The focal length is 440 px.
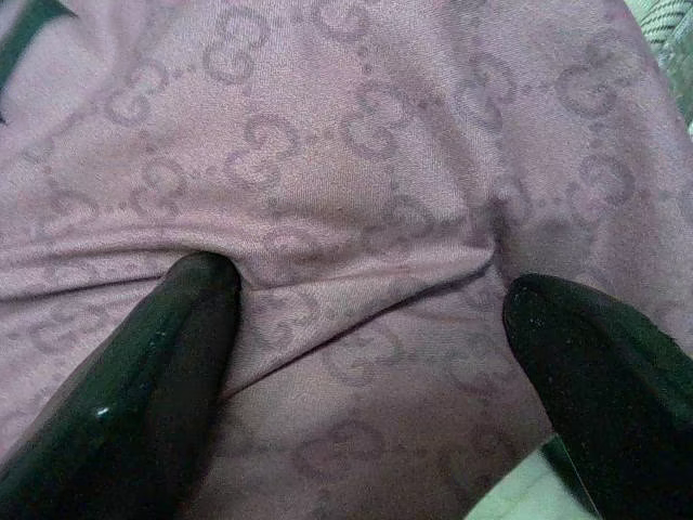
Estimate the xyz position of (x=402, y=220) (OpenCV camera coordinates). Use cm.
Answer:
(1.1, -0.8, 9.5)

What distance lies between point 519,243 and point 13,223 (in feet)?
0.376

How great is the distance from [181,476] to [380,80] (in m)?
0.084

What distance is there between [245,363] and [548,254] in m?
0.073

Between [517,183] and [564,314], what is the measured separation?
0.033 metres

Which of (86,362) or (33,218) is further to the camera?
(33,218)

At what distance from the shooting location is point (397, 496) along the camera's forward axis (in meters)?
0.083

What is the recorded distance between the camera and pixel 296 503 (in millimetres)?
82

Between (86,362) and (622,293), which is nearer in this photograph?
(86,362)

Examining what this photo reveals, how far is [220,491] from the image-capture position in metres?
0.080

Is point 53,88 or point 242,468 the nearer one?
point 242,468

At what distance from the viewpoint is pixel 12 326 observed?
0.313 ft

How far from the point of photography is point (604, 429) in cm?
6.9

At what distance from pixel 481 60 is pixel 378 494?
95 millimetres

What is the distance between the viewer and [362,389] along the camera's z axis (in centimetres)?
9.1

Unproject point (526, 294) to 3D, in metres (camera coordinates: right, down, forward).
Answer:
(0.036, 0.007, 0.090)

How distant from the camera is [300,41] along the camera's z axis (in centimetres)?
9.3

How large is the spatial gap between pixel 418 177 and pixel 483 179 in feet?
0.050

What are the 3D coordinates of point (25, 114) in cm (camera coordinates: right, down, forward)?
(-7.9, -3.5, 10.5)

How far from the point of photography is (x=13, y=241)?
0.098m

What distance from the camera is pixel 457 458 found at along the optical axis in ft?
0.288
